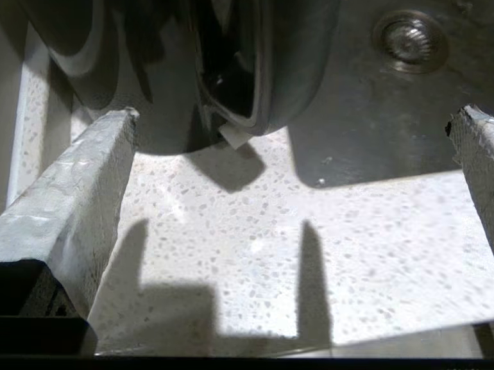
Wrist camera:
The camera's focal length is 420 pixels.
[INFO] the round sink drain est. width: 0.112 m.
